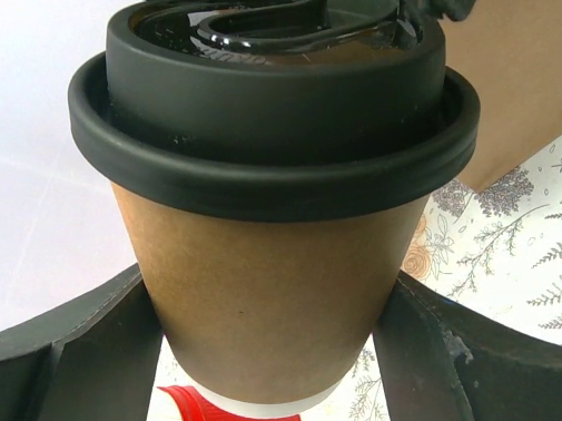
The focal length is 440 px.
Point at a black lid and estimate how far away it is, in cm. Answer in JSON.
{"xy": [302, 103], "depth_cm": 6.8}
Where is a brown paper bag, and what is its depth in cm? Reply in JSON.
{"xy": [544, 47], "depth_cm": 28.6}
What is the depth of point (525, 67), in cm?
29.6
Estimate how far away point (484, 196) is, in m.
0.399
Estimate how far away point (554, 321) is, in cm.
33.6
